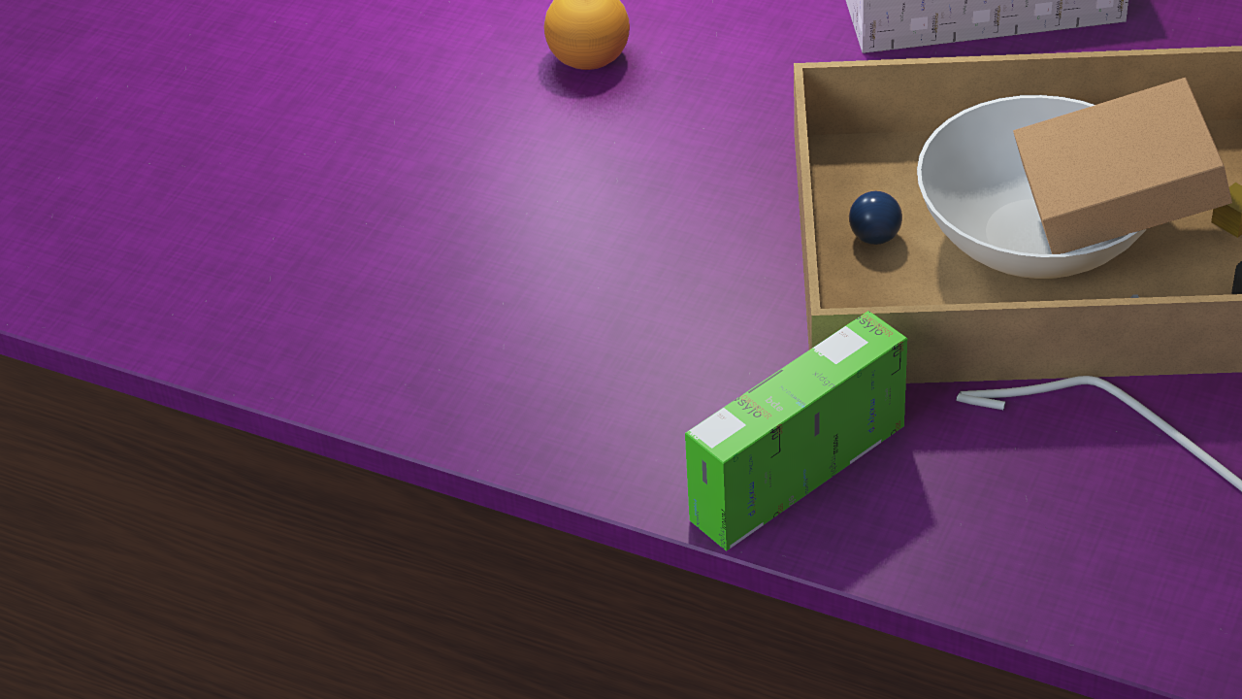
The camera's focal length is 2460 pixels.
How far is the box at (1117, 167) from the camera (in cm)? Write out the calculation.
True size ~ 14.0 cm
Edges: (1032, 194), (1212, 138)
Size in the image = sqrt((1212 - 1032)**2 + (194 - 138)**2) = 189 px
Depth = focal length * true size / size in the image = 2460 * 14.0 / 189 = 182.2 cm
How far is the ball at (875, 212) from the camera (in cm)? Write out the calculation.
True size ~ 4.2 cm
Edges: (875, 191), (875, 244)
Size in the image = 244 - 191 = 53 px
Depth = focal length * true size / size in the image = 2460 * 4.2 / 53 = 194.9 cm
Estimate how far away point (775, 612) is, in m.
2.644
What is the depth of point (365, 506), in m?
2.784
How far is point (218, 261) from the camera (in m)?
2.009
